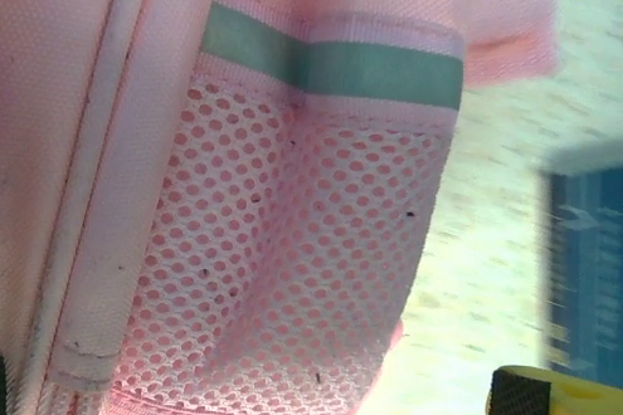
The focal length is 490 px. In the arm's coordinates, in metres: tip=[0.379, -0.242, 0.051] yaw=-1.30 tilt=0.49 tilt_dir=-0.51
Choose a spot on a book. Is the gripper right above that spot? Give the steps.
Book: pixel (595, 184)
Where the gripper would land: (240, 378)
Gap right in the image: about 0.134 m
Gap up in the image: about 0.032 m
Image right, in the arm's axes = (cos(yaw), sin(yaw)) = (cos(-1.30), sin(-1.30)) = (0.267, -0.964)
Image up, in the arm's axes = (-sin(yaw), cos(yaw)) = (0.964, 0.267)
Move = gap right * image right + gap up * image up = 0.134 * (0.267, -0.964) + 0.032 * (0.964, 0.267) = (0.067, -0.121) m
Goal = tip + move = (0.379, -0.242) + (0.067, -0.121) = (0.446, -0.363) m
Length of the move = sqrt(0.067^2 + (-0.121)^2) = 0.138 m
Lined up (within 0.02 m)? 0.138 >= 0.02, so no
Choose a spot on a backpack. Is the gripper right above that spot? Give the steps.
Backpack: pixel (145, 137)
Where the gripper would land: (240, 378)
Gap right in the image: about -0.017 m
Gap up in the image: about 0.047 m
Image right, in the arm's axes = (cos(yaw), sin(yaw)) = (cos(-1.30), sin(-1.30)) = (0.267, -0.964)
Image up, in the arm's axes = (-sin(yaw), cos(yaw)) = (0.964, 0.267)
Move = gap right * image right + gap up * image up = -0.017 * (0.267, -0.964) + 0.047 * (0.964, 0.267) = (0.041, 0.029) m
Goal = tip + move = (0.379, -0.242) + (0.041, 0.029) = (0.420, -0.213) m
Length of the move = sqrt(0.041^2 + 0.029^2) = 0.050 m
Lined up (within 0.02 m)? 0.050 >= 0.02, so no
